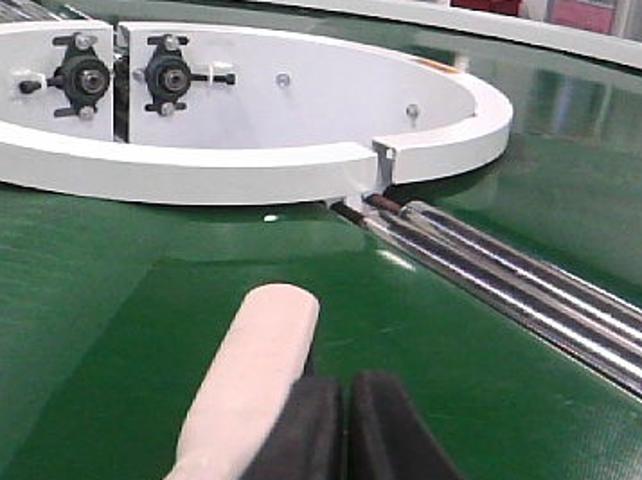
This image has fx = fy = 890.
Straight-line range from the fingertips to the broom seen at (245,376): 24 centimetres.
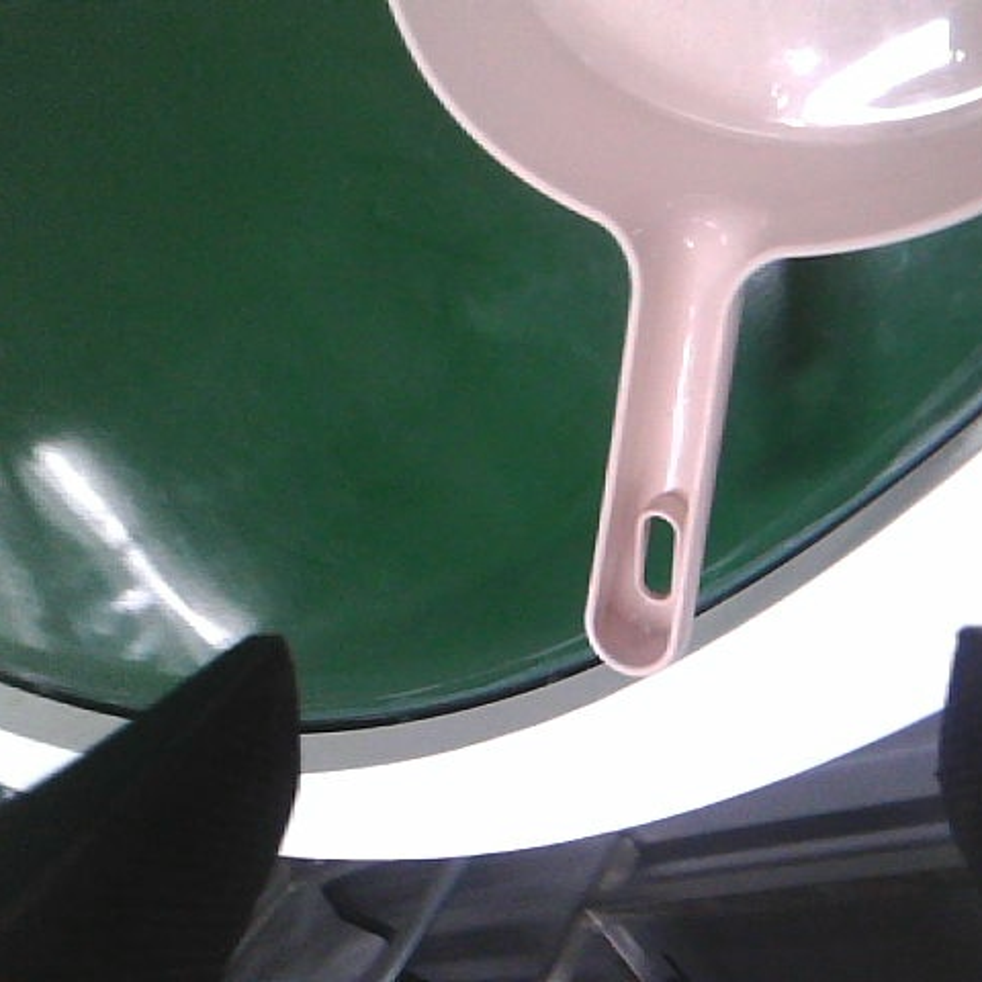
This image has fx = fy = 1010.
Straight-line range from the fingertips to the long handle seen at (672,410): 16 centimetres.
